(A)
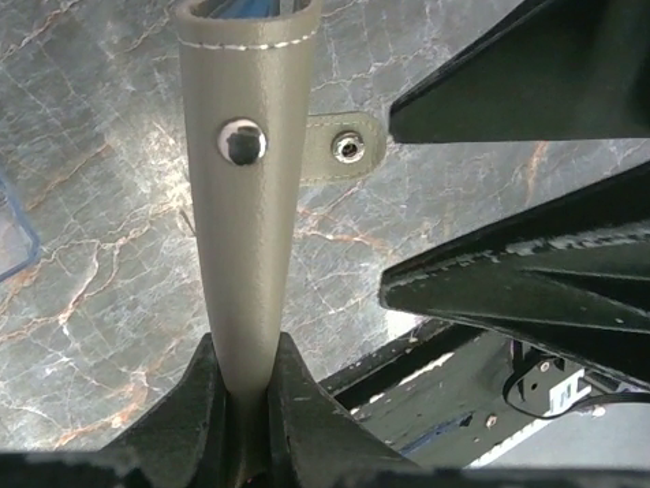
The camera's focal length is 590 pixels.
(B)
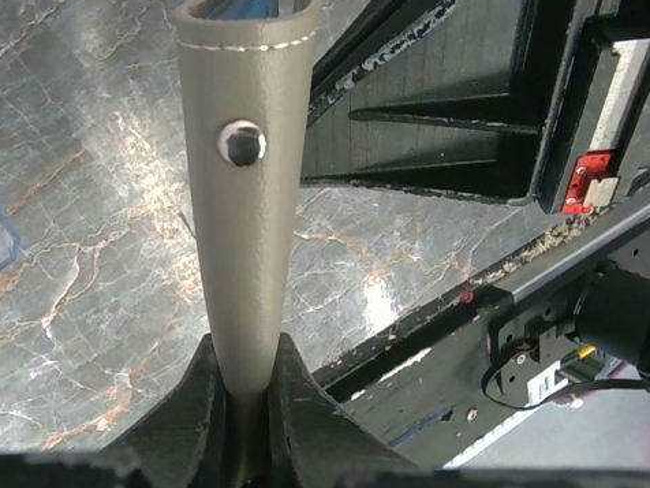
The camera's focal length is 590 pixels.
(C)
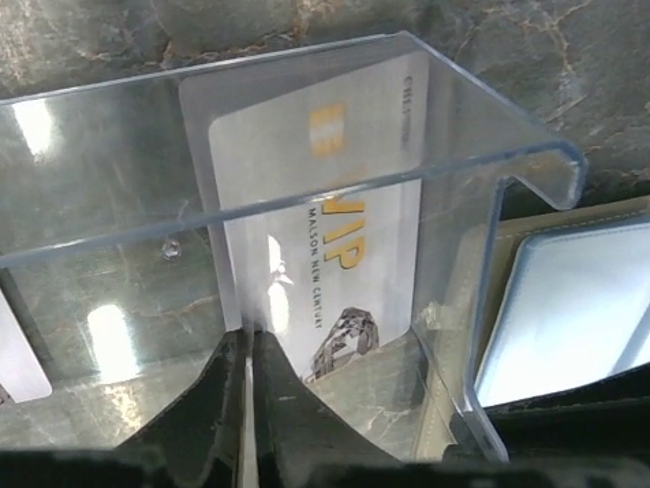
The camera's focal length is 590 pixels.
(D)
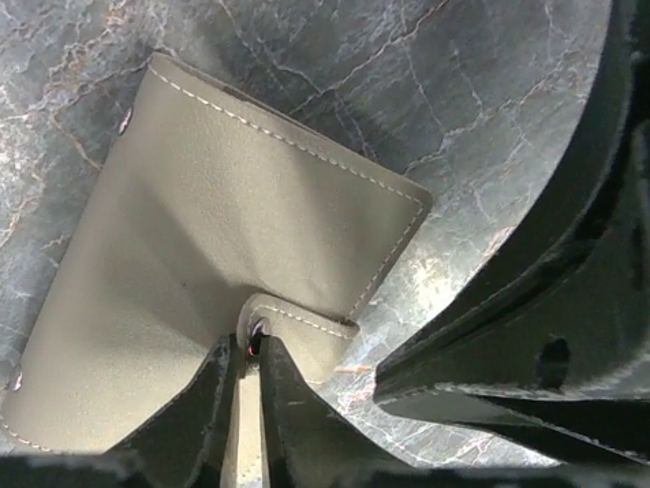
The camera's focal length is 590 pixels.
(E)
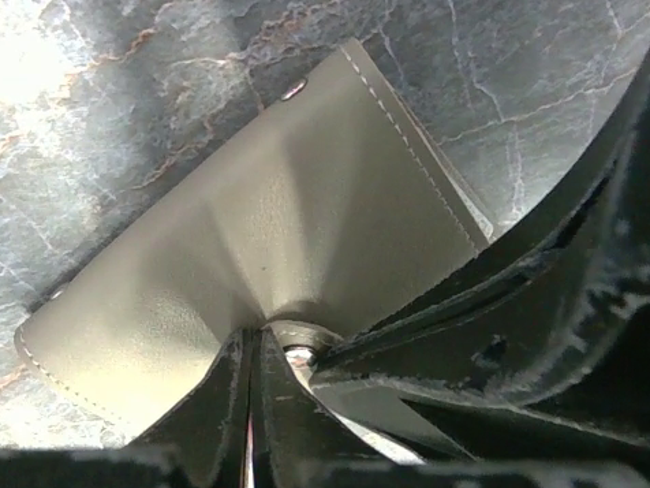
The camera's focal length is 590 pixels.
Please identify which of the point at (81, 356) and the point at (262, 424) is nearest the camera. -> the point at (262, 424)
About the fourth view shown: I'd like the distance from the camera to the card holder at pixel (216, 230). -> 0.134 meters
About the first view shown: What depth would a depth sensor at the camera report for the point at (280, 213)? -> 0.088 meters
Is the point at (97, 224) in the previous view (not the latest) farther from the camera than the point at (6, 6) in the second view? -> nope
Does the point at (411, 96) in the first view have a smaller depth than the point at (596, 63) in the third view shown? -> nope
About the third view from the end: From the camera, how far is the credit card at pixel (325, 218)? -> 0.155 meters
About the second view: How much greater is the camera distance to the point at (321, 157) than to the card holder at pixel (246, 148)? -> 0.095 meters
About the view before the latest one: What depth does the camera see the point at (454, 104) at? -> 0.158 meters
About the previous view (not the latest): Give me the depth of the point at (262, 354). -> 0.125 meters
